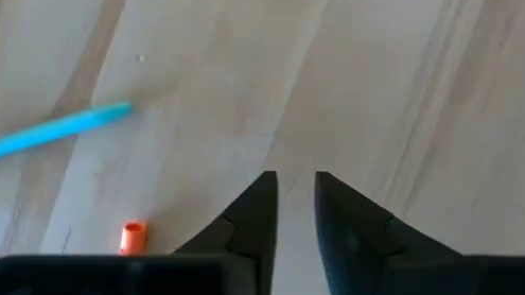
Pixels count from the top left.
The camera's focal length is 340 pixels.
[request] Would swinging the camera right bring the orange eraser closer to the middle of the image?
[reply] no
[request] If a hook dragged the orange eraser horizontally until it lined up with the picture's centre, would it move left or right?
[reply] right
